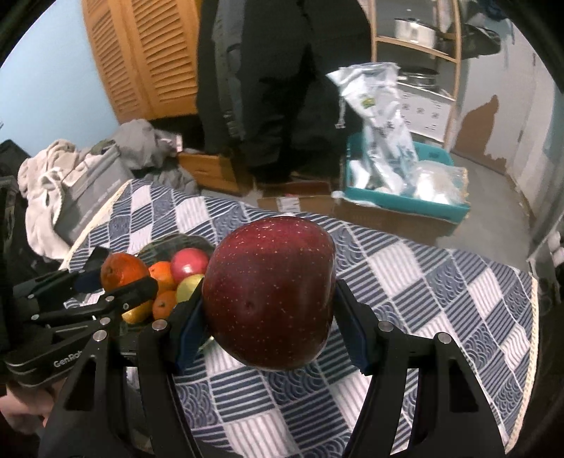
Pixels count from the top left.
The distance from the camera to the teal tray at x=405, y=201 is 44 centimeters.
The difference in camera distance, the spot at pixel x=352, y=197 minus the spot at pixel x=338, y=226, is 12 centimeters.
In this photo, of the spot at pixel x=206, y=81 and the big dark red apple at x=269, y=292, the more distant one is the spot at pixel x=206, y=81.
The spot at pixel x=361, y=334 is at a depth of 7 centimeters.
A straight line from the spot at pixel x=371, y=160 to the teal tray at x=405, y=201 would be 14 centimeters long.
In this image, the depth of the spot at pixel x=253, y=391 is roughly 22 centimeters.
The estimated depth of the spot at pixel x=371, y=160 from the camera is 50 centimeters.
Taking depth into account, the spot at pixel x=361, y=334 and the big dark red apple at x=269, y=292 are 4 centimeters apart.
